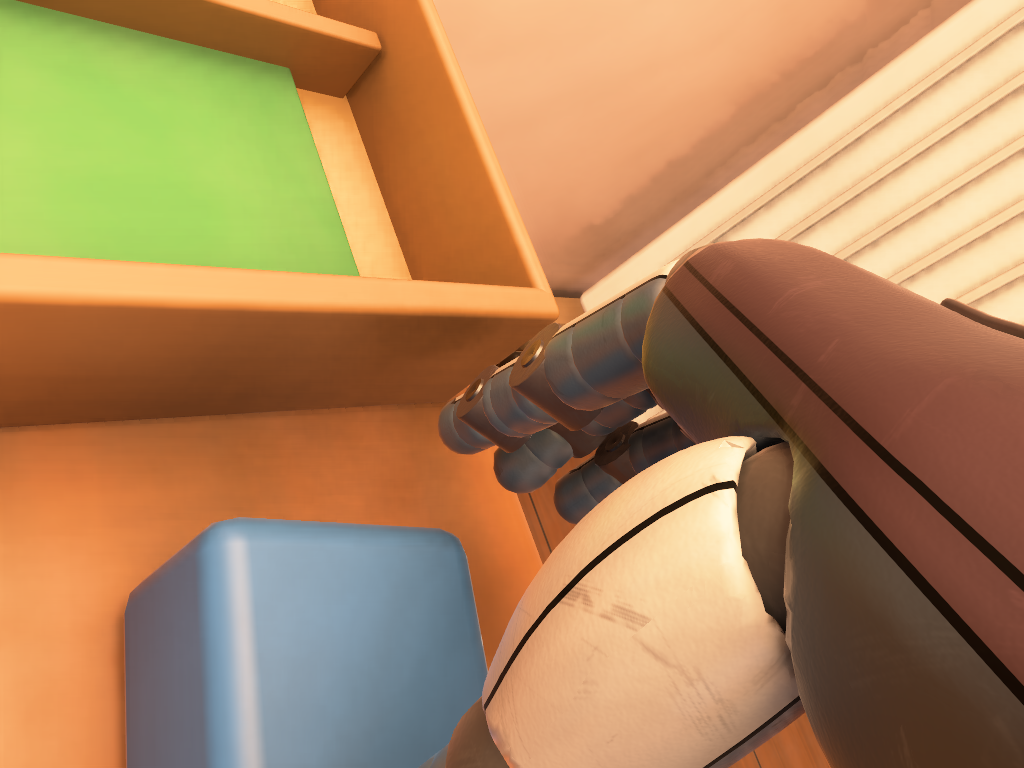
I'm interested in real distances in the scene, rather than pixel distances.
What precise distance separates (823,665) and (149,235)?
0.516 ft

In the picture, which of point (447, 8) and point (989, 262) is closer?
point (447, 8)

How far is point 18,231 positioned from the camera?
0.538 ft

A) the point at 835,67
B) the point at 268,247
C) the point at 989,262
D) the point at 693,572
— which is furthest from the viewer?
the point at 835,67

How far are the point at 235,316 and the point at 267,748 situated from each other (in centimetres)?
6.7

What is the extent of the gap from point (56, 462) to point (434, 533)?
69 millimetres

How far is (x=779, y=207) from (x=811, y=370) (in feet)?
3.72

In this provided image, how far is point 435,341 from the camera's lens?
0.19 m

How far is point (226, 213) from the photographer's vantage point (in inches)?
7.77

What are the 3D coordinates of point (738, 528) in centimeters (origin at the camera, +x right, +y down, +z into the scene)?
(1.9, 1.2, 7.6)

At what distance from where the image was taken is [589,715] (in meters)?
0.08

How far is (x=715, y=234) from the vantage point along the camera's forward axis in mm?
1202

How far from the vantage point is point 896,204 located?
1.05 m

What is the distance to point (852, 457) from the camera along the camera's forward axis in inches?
2.70

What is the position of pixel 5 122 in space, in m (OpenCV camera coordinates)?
(-0.095, -0.049, 0.173)

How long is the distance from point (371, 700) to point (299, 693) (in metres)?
0.01

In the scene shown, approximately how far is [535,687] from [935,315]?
0.162ft

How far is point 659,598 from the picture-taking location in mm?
76

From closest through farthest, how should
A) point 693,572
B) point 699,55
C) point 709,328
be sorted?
point 693,572 → point 709,328 → point 699,55

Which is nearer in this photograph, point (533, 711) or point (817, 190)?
point (533, 711)

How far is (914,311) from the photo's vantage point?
8.4 centimetres

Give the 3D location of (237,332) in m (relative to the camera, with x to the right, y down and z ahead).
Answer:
(-0.047, -0.009, 0.157)

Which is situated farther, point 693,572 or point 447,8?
point 447,8
